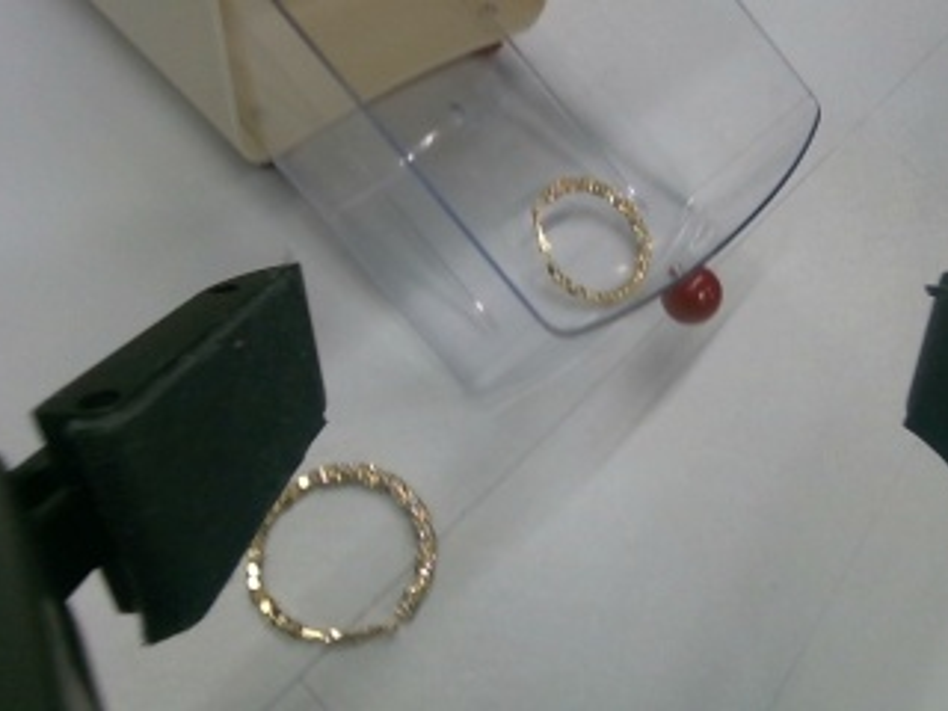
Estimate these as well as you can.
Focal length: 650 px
* **width (the red knob):** 0.016 metres
